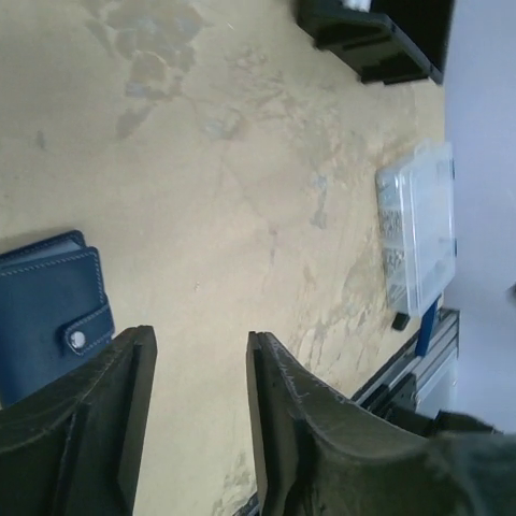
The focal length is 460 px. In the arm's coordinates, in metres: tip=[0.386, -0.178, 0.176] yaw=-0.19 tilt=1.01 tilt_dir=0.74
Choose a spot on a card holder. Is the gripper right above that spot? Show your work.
Card holder: at (34, 287)
Going straight down, the gripper lands at: (24, 286)
Error right in the image ≈ 0.006 m
Error up in the image ≈ -0.001 m
Image right, in the arm's axes = (cos(yaw), sin(yaw)) = (cos(-0.19), sin(-0.19)) = (0.982, -0.189)
Image up, in the arm's axes = (-sin(yaw), cos(yaw)) = (0.189, 0.982)
Move = error right × image right + error up × image up = 0.006 × (0.982, -0.189) + (-0.001) × (0.189, 0.982) = (0.006, -0.002) m
Goal = tip + move = (0.386, -0.178) + (0.006, -0.002) = (0.392, -0.180) m
Distance to move = √(0.006² + (-0.002)²) = 0.006 m
Lined up (within 0.02 m)? 0.006 < 0.02, so yes
